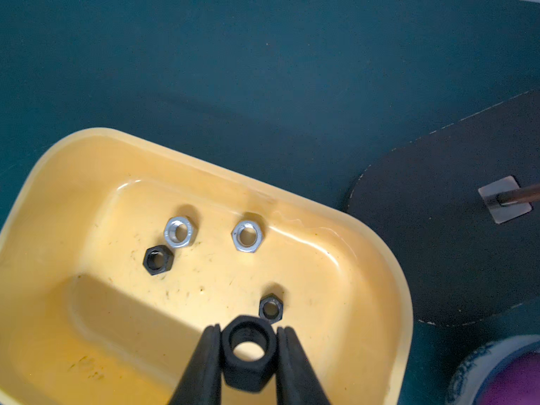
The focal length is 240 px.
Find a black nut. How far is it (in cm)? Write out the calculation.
Location: (248, 361)
Edge pixels: (223, 354), (275, 354)
Size in the image = 275 - 223 = 52 px
Actual size ≈ 1.7 cm
Depth = focal length × actual size / size in the image = 240 × 1.7 / 52 = 7.8 cm
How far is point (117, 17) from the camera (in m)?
0.265
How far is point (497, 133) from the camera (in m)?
0.178
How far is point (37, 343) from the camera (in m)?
0.168
